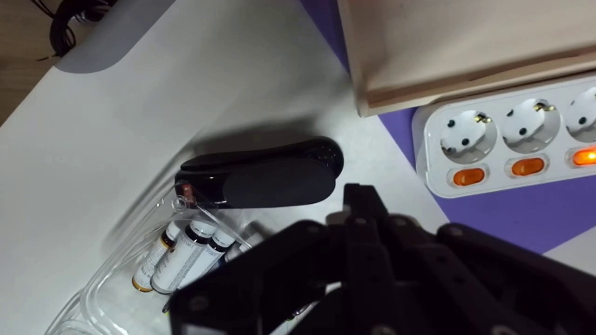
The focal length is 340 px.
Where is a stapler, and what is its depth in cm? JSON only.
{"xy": [261, 179], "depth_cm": 24.3}
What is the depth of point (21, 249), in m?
0.338
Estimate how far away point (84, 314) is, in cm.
34.9
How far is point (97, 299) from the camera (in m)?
0.342
